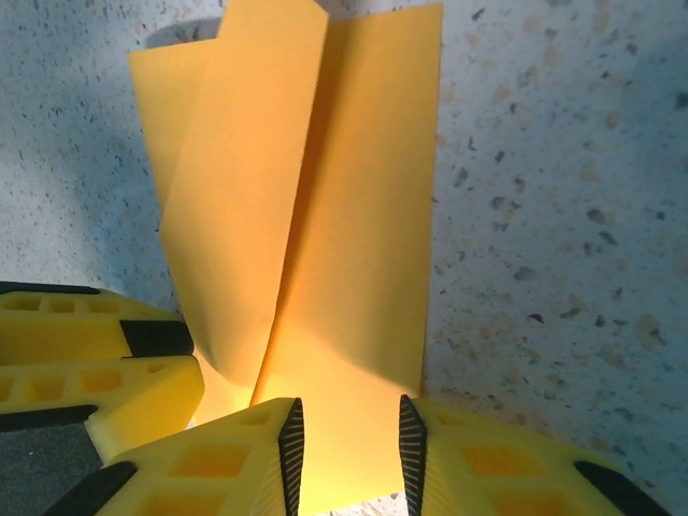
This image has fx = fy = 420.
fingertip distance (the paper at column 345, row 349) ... 0.7 inches
